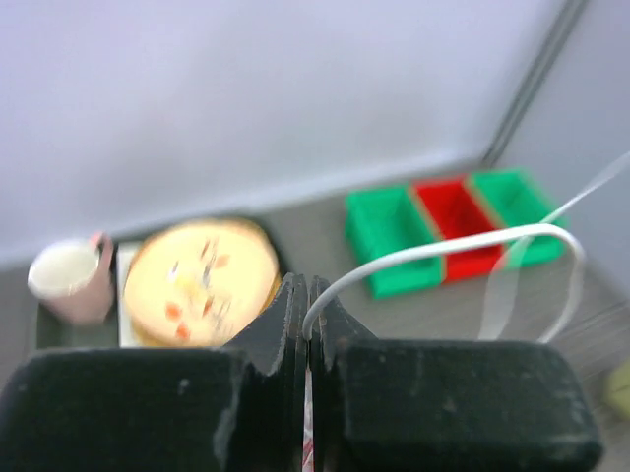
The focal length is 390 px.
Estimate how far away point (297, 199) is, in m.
0.773
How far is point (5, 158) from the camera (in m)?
0.527
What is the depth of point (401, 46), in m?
0.637
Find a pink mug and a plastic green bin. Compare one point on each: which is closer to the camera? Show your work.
Pink mug: at (69, 274), depth ~ 50.6 cm
Plastic green bin: at (386, 223), depth ~ 73.7 cm
Compare the depths: 50.6 < 73.7
Answer: pink mug
